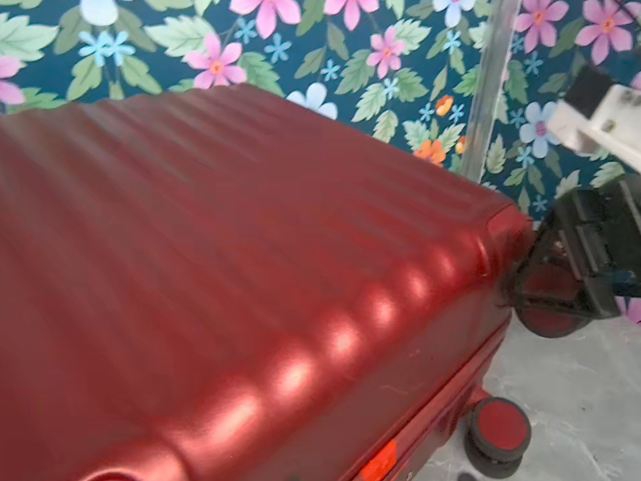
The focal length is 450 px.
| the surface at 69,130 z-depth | 37 centimetres |
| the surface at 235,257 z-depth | 24 centimetres |
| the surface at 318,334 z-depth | 20 centimetres |
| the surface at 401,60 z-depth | 71 centimetres |
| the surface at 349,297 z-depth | 22 centimetres |
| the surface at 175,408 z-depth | 17 centimetres |
